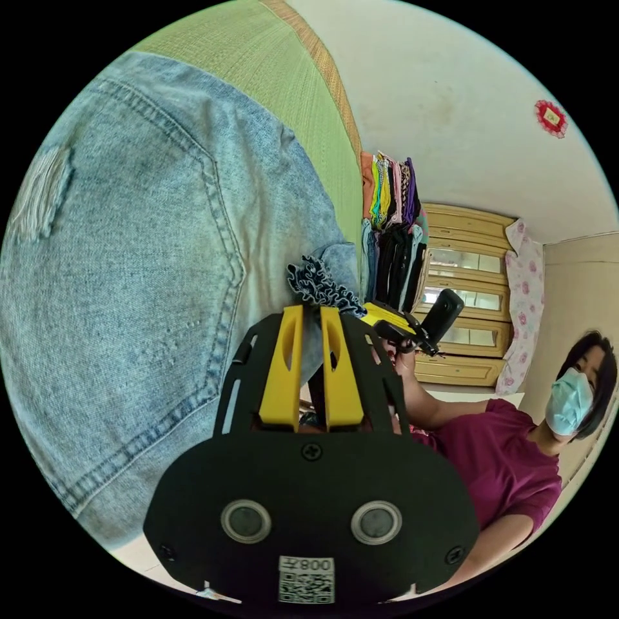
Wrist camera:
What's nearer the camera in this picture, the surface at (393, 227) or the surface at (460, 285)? the surface at (393, 227)
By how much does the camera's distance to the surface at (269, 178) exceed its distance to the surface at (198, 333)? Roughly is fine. 9 centimetres
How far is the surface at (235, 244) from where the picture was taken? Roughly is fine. 22 centimetres
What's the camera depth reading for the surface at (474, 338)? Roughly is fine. 233 centimetres
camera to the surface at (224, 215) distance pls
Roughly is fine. 20 centimetres
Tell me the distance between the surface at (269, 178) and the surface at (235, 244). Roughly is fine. 16 centimetres
